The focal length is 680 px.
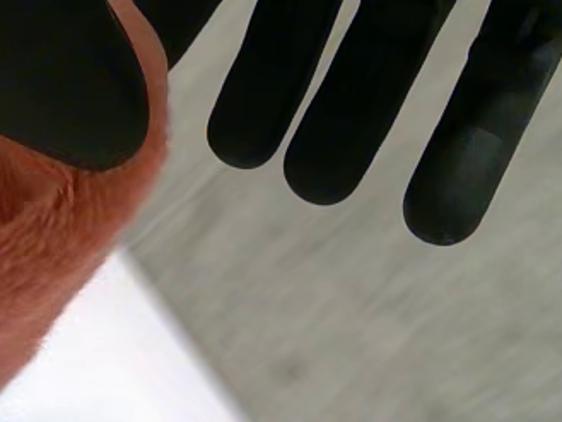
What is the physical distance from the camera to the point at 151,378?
1.924ft

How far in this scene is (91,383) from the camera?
0.507 metres

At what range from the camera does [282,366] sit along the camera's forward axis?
0.664 metres

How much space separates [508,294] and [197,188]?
0.318m

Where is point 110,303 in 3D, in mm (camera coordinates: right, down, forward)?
(-160, 87, 621)

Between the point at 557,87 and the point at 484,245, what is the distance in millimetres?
150

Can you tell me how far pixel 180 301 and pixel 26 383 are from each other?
26.6cm

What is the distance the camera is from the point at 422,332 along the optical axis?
0.625 metres

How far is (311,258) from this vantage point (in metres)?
0.661

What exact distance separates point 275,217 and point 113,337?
0.651 ft

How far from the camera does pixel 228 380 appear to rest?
0.681 meters

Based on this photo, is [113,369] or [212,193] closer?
[113,369]

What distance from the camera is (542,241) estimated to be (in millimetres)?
599

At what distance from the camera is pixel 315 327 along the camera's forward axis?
2.153 feet

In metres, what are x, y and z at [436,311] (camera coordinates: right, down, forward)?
(0.141, 0.092, 0.622)

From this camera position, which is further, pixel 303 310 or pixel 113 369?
pixel 303 310

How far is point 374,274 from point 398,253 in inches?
1.16

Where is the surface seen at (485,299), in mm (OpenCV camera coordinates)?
(181, 79, 610)

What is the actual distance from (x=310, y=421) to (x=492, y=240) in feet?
0.797

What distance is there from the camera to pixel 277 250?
0.672 m

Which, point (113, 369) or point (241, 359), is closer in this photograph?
point (113, 369)
